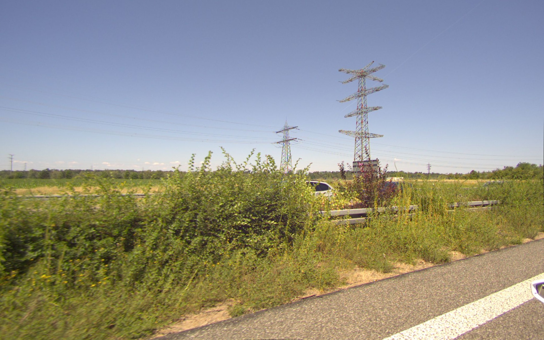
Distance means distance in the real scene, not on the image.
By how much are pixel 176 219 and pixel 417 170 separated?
605 centimetres

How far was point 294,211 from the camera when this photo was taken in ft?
16.2

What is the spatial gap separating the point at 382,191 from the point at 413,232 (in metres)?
1.14

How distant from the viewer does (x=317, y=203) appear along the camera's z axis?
5069mm

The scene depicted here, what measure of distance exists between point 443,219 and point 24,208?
821 centimetres

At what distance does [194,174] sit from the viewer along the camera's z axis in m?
4.23

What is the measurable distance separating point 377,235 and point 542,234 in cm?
479

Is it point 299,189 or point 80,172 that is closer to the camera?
point 80,172

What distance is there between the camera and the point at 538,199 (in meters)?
10.2

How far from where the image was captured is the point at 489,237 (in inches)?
232

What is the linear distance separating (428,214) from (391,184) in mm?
1140

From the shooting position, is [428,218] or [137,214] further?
[428,218]

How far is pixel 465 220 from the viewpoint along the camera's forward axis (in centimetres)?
664

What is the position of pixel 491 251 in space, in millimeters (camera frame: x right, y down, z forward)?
(4202, 1485, 5401)

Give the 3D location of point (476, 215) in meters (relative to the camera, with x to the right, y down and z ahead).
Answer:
(5.23, 1.08, 7.20)

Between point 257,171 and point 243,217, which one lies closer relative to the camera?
point 243,217

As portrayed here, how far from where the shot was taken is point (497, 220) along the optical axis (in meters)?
7.55

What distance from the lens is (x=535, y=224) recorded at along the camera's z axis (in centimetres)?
697

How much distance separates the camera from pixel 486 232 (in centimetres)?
607

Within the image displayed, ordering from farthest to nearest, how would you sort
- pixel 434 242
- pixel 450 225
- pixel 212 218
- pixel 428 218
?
pixel 428 218 > pixel 450 225 > pixel 434 242 > pixel 212 218

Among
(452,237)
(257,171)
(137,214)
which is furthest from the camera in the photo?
(452,237)

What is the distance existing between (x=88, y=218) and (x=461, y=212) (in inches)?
305

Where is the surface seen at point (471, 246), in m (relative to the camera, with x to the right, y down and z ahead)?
(3.86, 1.40, 5.47)
